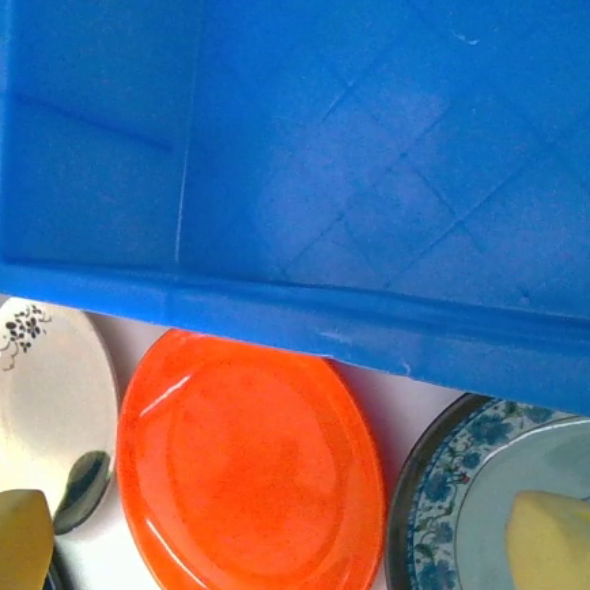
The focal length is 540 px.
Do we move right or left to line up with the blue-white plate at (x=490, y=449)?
Right

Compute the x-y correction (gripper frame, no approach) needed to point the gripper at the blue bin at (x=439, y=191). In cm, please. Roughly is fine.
Right 6 cm, up 3 cm

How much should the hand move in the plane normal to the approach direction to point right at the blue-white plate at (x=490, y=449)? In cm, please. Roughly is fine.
Right 7 cm, down 5 cm

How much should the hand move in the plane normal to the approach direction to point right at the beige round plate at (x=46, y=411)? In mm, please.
Left 149 mm, down 131 mm

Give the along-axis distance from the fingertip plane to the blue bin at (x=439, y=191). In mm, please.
128 mm

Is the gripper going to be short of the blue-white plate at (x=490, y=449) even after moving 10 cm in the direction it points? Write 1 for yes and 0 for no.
0

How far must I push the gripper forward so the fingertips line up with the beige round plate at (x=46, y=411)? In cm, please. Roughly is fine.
21 cm

